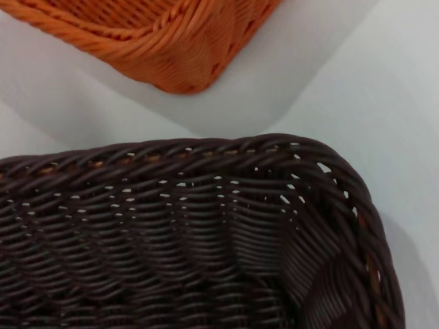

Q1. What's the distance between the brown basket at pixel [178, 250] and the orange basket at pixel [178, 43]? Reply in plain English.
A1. Roughly 10.1 cm in a straight line.

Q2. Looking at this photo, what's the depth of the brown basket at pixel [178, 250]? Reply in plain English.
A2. It's 24.3 cm away.

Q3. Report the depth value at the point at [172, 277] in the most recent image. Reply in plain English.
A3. Estimated at 25.6 cm.

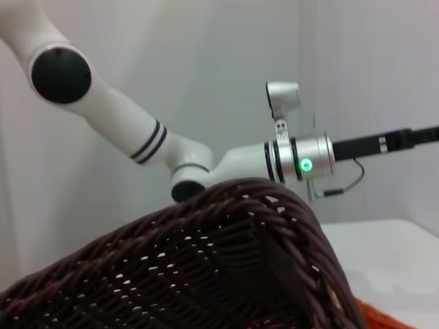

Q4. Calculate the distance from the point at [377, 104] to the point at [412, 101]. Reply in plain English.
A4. The distance is about 12.2 cm.

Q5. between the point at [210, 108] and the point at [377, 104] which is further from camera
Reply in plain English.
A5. My answer is the point at [210, 108].

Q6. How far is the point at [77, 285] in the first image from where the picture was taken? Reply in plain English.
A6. Roughly 26.0 cm from the viewpoint.

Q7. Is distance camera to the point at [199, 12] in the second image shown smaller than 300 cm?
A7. yep

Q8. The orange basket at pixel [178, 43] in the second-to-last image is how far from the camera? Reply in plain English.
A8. The depth is 22.4 cm.

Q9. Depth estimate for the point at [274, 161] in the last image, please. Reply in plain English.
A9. 59.5 cm.

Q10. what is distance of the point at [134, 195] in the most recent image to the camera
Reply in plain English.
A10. That's 131.0 cm.

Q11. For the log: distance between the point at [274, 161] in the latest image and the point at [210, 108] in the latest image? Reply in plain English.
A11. About 78.3 cm apart.

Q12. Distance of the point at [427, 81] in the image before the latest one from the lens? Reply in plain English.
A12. 29.5 cm, roughly.

